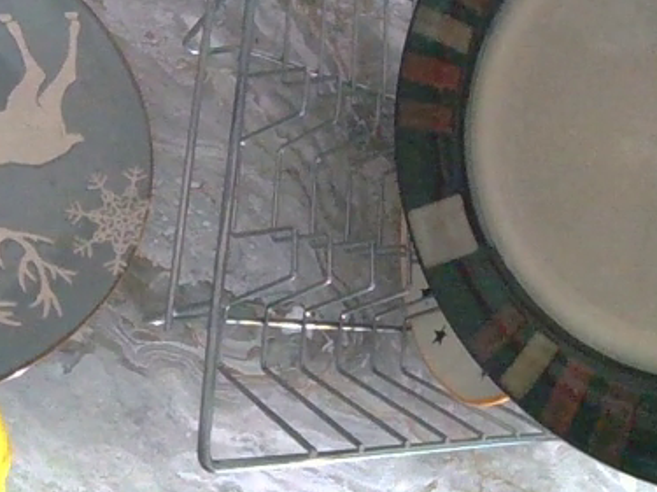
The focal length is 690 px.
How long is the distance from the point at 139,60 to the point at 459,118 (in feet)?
0.62

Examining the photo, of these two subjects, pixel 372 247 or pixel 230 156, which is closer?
pixel 230 156

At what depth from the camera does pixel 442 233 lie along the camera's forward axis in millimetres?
292

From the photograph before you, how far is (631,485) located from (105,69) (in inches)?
21.48

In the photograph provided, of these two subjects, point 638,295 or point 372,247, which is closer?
point 638,295

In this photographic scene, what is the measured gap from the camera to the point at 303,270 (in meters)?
0.43

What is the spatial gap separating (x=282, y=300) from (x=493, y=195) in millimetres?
169

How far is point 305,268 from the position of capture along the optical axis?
1.400ft

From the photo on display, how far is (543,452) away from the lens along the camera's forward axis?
0.54 metres

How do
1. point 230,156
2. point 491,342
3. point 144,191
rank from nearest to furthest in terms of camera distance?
point 491,342
point 144,191
point 230,156

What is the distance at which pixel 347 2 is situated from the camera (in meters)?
0.47

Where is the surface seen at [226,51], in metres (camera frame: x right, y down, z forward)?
(-0.060, -0.115, 0.398)

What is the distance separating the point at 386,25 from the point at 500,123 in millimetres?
231

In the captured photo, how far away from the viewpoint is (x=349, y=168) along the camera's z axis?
17.84 inches

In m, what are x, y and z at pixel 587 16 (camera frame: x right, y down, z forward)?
(0.095, -0.084, 0.244)

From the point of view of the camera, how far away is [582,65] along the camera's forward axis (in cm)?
25.1

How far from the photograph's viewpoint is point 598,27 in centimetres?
24.3

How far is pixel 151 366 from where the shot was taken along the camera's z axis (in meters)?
0.36

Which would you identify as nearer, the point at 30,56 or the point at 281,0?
the point at 30,56

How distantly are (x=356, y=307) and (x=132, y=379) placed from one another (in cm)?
14.9

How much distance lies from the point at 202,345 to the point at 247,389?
0.04 metres

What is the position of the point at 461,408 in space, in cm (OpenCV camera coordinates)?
(9.4, 11.4, 49.4)

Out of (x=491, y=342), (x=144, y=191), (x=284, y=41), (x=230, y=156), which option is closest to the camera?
(x=491, y=342)
